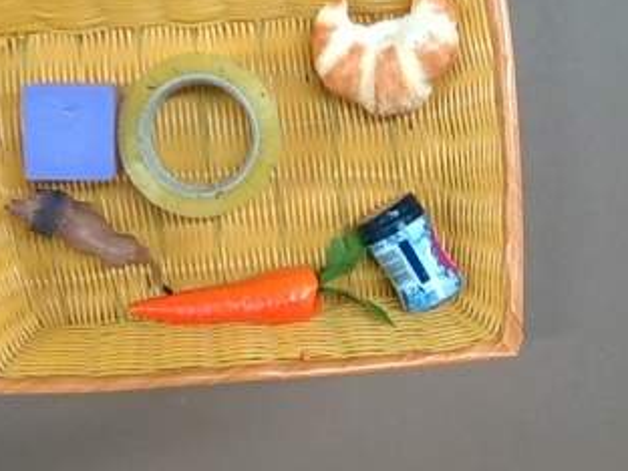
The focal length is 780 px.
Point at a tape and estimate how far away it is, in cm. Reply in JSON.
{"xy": [172, 75], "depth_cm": 54.0}
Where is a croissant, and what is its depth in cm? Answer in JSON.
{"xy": [381, 65], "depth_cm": 52.2}
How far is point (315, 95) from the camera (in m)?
0.575
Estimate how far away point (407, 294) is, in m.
0.566
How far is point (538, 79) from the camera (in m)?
0.577
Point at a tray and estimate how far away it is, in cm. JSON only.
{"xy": [47, 323], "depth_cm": 60.0}
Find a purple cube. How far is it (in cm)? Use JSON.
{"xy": [69, 119], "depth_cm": 51.5}
